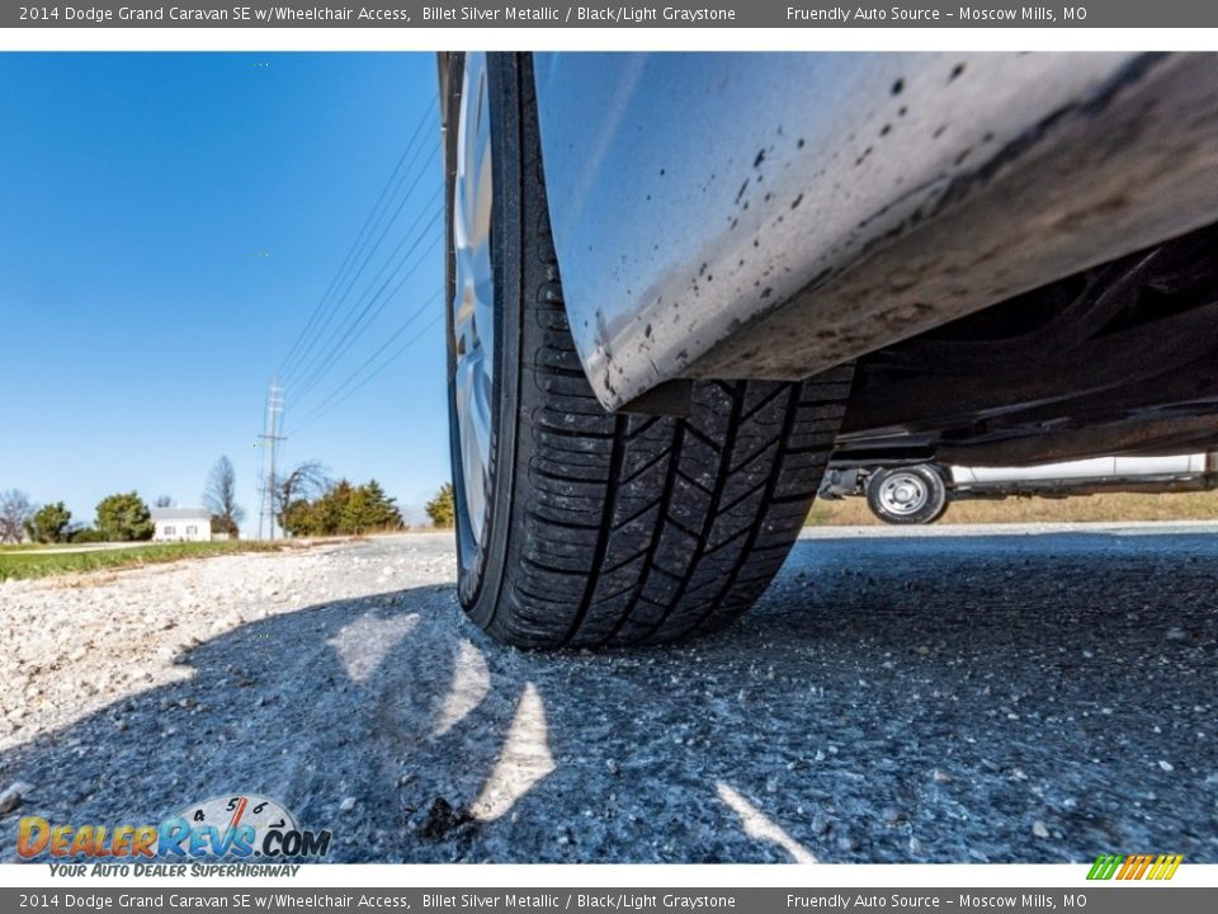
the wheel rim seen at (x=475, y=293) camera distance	0.607 m.
